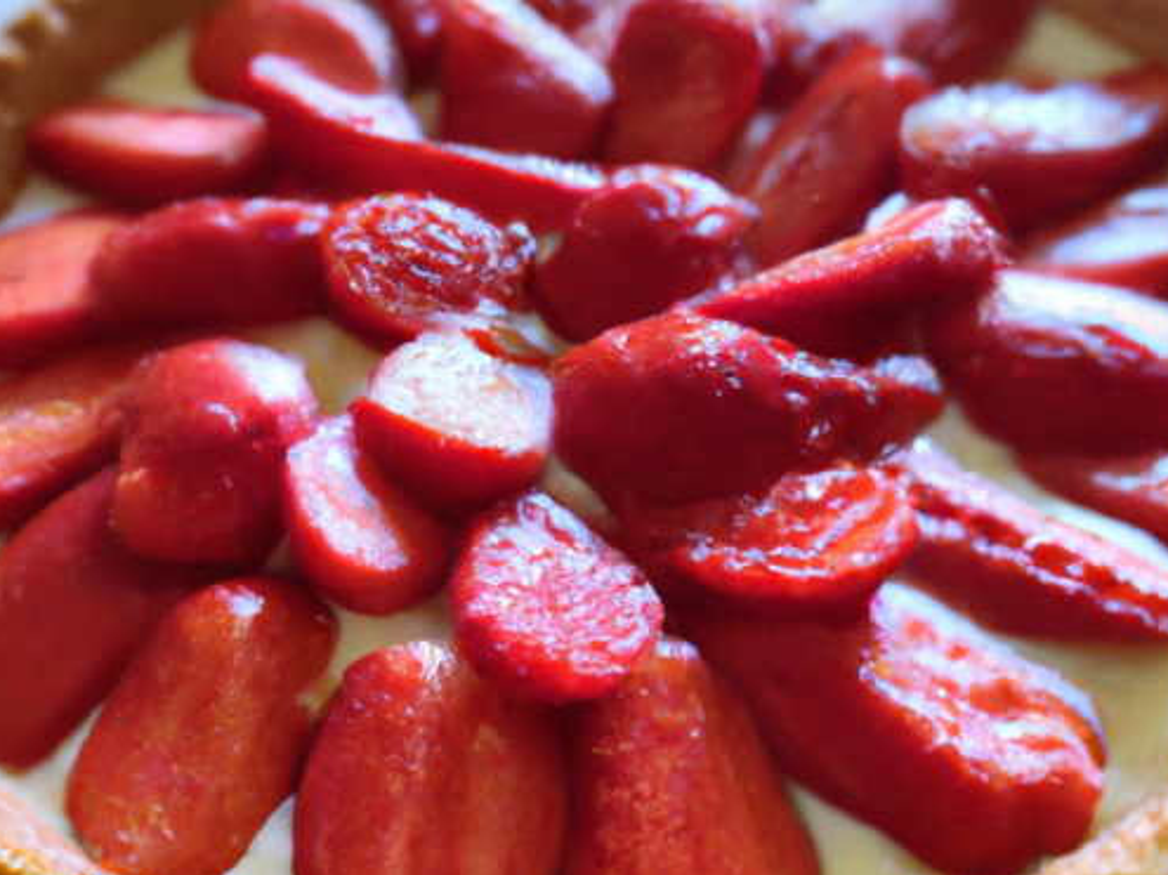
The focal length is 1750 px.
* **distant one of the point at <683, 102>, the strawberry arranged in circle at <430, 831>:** The point at <683, 102>.
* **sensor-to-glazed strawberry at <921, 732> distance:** 18.9 cm.
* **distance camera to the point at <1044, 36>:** 25.4 cm.
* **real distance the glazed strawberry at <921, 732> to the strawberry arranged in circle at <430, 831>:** 5.4 cm.
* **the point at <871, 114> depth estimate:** 22.9 cm.
